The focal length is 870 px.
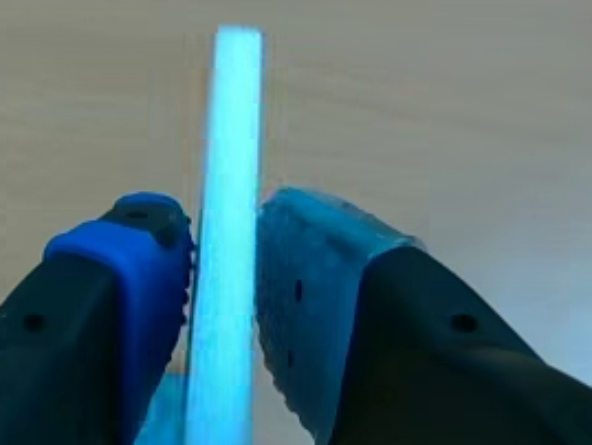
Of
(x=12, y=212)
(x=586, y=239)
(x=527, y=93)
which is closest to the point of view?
(x=12, y=212)

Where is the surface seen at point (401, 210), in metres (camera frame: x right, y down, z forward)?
(0.024, -0.003, 0.208)

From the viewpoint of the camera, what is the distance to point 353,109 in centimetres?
22.3

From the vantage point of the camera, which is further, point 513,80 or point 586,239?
point 513,80

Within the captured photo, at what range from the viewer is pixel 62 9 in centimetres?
22.8

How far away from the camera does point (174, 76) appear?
0.22 m

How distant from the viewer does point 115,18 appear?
0.753ft

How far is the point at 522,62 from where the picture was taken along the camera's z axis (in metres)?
0.24

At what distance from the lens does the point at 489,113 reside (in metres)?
0.23

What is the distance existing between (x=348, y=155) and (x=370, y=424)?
102 millimetres

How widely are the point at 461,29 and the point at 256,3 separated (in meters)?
0.06

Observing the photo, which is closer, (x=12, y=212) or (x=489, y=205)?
(x=12, y=212)

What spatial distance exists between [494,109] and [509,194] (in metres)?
0.03

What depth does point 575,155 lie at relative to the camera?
22.7 cm

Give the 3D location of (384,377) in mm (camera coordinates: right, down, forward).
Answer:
(11, 20, 117)

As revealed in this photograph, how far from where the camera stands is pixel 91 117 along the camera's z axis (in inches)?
8.20
